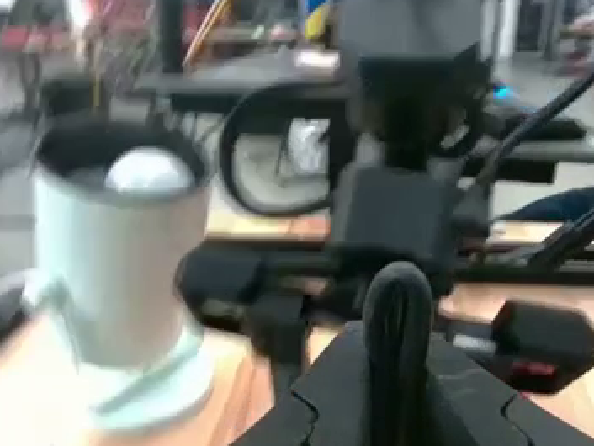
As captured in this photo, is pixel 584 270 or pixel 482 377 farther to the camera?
pixel 584 270

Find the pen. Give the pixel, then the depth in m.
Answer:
(394, 349), 0.082 m

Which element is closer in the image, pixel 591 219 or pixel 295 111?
pixel 591 219

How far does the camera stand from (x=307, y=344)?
245mm

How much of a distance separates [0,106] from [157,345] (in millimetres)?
4346

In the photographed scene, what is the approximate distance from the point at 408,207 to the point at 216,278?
0.092 meters

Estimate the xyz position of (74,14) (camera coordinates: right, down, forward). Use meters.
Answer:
(-1.605, -1.510, 4.151)

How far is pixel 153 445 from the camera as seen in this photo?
1.201 feet

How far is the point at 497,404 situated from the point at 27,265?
9.129ft

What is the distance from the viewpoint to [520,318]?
8.73 inches

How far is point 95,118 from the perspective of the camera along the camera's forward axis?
1.188 ft

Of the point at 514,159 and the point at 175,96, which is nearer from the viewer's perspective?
the point at 514,159

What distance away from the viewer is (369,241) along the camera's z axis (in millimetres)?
211

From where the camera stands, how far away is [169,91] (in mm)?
962

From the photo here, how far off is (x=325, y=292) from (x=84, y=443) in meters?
0.231

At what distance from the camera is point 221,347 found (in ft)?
1.538

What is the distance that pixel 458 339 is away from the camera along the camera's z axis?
0.754 ft

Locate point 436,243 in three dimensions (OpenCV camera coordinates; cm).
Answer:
(5.3, 0.8, 20.5)
